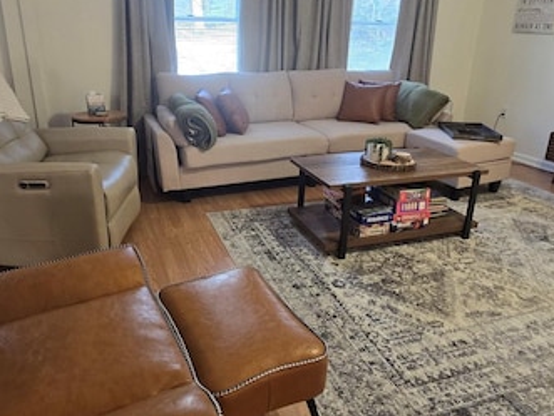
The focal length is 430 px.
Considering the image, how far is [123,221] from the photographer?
7.31ft

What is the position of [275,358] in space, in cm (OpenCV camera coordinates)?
(-1, 38, 113)

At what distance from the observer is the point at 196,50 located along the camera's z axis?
11.8ft

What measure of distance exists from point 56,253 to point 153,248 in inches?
21.3

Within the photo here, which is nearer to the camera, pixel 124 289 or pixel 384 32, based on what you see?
pixel 124 289

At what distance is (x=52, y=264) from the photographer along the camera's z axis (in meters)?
1.34

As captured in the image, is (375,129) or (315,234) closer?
(315,234)

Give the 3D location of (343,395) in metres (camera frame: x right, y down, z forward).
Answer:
(0.22, 0.63, 1.52)

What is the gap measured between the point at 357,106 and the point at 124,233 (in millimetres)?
2196

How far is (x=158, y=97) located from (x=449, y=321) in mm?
2654

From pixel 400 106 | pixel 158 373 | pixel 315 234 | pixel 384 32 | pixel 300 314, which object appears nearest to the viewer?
pixel 158 373

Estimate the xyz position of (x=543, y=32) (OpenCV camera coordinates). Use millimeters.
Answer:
(2442, -1635, 3863)

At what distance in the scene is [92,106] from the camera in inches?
121

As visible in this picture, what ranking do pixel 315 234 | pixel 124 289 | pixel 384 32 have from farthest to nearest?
pixel 384 32 > pixel 315 234 > pixel 124 289

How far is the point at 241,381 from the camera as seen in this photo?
108 cm

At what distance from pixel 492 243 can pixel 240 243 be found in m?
1.48

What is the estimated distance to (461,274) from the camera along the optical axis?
2235 millimetres

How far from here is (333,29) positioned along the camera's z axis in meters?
3.83

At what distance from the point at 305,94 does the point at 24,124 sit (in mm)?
2161

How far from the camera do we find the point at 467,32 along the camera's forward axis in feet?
14.9

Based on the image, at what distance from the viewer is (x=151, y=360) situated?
1.06m

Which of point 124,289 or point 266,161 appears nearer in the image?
point 124,289

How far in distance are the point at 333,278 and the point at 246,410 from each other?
3.68 feet
